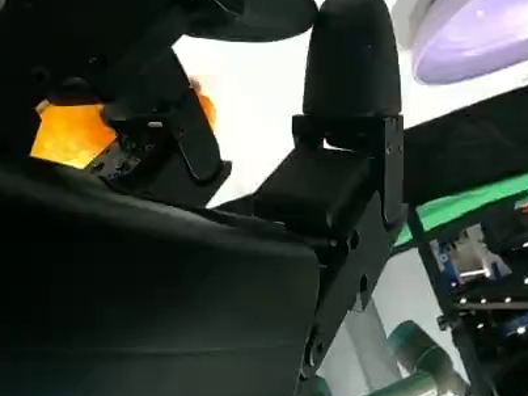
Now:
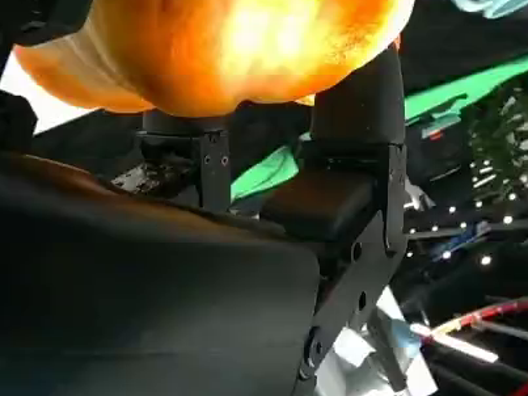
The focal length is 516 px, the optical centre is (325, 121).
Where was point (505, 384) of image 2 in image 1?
out of view
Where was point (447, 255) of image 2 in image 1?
[521, 330]
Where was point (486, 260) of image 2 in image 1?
out of view
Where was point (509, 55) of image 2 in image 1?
out of view
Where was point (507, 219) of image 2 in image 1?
out of view
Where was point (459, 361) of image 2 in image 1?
out of view
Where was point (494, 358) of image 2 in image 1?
out of view
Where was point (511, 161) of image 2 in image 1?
out of view
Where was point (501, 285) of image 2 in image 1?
out of view
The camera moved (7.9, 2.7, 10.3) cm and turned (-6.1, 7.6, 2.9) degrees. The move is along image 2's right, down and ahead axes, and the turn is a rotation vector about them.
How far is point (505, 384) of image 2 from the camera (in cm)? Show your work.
Match in image 1: out of view, so can't triangulate
Depth by eye: about 448.8 cm
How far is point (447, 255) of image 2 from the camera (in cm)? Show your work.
Match in image 1: (521, 330)
Lens distortion: small
Corrected for the turn = (521, 330) rotated by (6.1, -7.6, -2.9) degrees = (449, 254)
Disparity in x = 449 - 447 = 2 px, too small to triangulate
Depth by eye: about 551.4 cm
